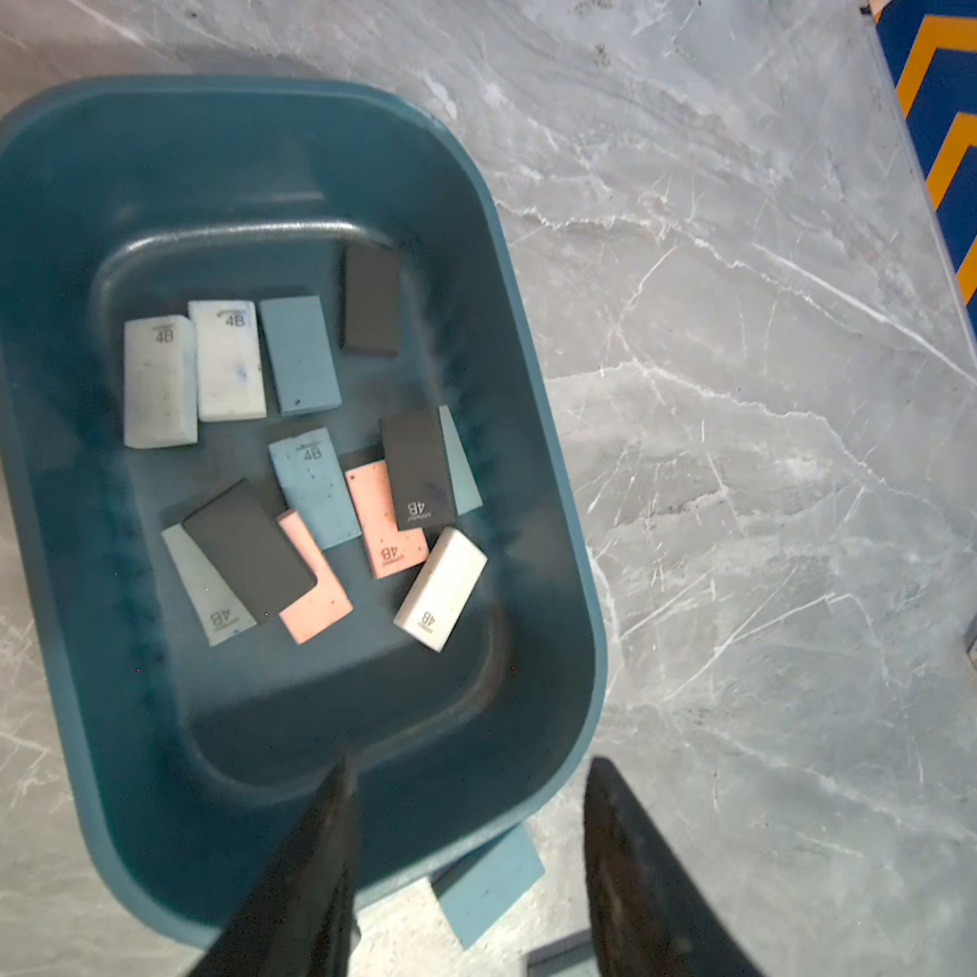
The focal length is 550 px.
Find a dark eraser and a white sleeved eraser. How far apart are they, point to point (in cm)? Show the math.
Dark eraser: pixel (230, 527), depth: about 19.1 cm
White sleeved eraser: pixel (159, 340), depth: about 20.5 cm
Gap across the image: about 7.2 cm
Depth gap = 20.5 - 19.1 = 1.4 cm
Total distance = sqrt(gap across the image^2 + depth gap^2) = sqrt(7.2^2 + 1.4^2) = 7.3 cm
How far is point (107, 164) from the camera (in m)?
0.18
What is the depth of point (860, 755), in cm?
32.7
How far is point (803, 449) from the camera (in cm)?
34.3
